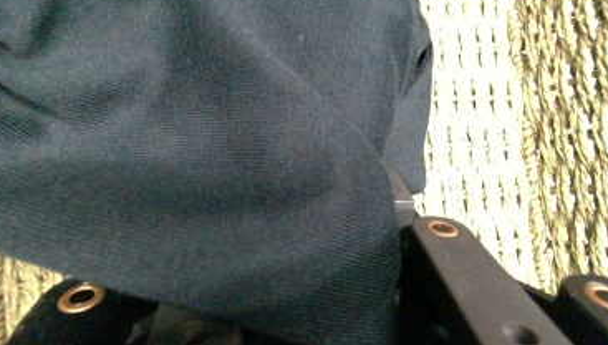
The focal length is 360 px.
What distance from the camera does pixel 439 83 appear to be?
184mm

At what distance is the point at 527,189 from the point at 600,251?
0.040 metres

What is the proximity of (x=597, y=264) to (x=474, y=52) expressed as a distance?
0.113 m

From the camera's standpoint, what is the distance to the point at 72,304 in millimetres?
60

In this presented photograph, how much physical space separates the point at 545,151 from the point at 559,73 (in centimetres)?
3.7

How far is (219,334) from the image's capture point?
0.181 ft

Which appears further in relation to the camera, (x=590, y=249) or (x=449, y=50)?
(x=449, y=50)

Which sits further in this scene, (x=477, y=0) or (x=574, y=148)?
(x=477, y=0)

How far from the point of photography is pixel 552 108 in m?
0.176

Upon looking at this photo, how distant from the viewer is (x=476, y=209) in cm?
18.3

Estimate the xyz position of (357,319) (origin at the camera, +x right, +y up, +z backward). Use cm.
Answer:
(1.0, -2.7, -6.7)

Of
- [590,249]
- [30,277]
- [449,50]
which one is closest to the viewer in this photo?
[30,277]

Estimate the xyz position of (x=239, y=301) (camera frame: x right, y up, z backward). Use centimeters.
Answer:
(-1.1, -2.2, -6.0)

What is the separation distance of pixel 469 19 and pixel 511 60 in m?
0.031

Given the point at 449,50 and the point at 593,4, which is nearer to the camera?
the point at 593,4

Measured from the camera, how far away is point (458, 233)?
0.078 metres

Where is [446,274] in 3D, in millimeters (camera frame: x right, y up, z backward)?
(25, -18, -64)

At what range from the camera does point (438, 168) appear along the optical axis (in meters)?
0.181

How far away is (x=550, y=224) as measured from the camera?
18.3cm

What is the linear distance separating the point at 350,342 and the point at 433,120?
0.142 meters

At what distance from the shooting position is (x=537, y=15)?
18.2 centimetres

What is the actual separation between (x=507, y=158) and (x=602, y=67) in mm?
53

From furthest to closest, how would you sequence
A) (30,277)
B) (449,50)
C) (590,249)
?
(449,50), (590,249), (30,277)
